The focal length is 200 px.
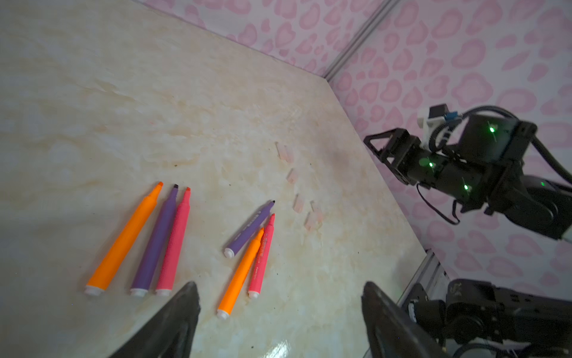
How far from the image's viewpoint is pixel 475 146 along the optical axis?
0.968ft

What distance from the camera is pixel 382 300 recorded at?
0.078m

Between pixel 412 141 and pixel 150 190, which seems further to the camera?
pixel 412 141

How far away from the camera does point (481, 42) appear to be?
54.6 centimetres

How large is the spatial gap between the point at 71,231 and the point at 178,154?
0.142 meters

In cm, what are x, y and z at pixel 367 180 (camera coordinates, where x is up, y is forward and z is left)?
(-0.6, 62.6, -27.9)

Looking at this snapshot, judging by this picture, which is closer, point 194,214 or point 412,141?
point 194,214

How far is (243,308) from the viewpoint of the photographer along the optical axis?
254 millimetres

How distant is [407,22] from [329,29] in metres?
0.250

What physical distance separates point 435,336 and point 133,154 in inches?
23.31

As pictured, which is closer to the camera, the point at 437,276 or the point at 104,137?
the point at 104,137

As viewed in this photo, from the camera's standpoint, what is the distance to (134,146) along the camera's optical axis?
0.268m

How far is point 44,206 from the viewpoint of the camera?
193mm

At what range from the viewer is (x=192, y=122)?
1.118 ft

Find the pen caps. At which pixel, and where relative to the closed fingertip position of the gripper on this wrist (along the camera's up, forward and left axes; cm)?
[298, 203], offset (0.5, 30.3, -4.1)

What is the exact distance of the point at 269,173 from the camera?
390 millimetres

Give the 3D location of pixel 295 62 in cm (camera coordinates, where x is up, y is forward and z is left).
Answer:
(40.3, 74.4, -6.1)

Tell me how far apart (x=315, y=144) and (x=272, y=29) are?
357 millimetres
